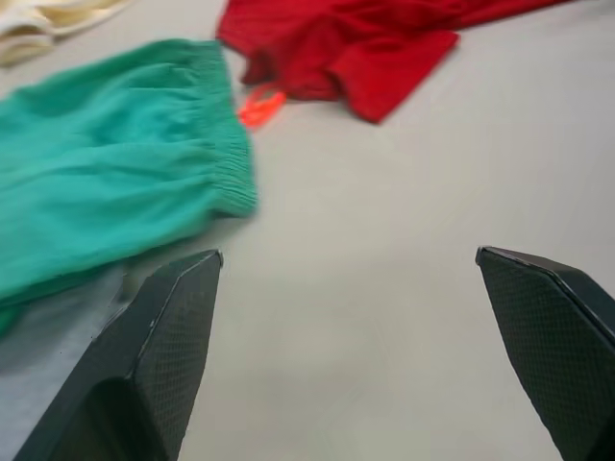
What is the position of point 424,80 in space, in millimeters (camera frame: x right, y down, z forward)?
(96, -123, 310)

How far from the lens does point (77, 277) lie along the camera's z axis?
0.629ft

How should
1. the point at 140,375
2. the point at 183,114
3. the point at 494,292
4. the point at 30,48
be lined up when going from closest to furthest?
the point at 140,375
the point at 494,292
the point at 183,114
the point at 30,48

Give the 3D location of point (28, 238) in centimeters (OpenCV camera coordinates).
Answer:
(-14.0, 0.4, 18.9)

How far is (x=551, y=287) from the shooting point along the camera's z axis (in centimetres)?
7.1

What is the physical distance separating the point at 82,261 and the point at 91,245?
0.038ft

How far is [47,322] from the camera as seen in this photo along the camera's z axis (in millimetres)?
201

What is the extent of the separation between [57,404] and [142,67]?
1.149 ft

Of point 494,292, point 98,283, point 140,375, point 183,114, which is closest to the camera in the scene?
point 140,375

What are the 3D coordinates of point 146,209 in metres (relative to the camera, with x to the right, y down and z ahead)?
(-0.087, -0.011, 0.205)

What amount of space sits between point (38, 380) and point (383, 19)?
1.190 ft

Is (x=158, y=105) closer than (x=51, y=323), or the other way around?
(x=51, y=323)

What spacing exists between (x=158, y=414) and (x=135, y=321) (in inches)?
0.61

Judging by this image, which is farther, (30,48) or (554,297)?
(30,48)

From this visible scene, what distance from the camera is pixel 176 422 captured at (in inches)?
2.65

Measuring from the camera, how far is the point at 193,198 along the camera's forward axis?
8.58 inches

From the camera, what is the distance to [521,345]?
0.082 metres

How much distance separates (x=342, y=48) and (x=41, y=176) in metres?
0.249

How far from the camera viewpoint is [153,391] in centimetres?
6.0

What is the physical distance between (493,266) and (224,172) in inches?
7.14

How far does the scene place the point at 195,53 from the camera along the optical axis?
340 millimetres

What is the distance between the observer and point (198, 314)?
0.081 metres

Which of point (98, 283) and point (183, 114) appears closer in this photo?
point (98, 283)
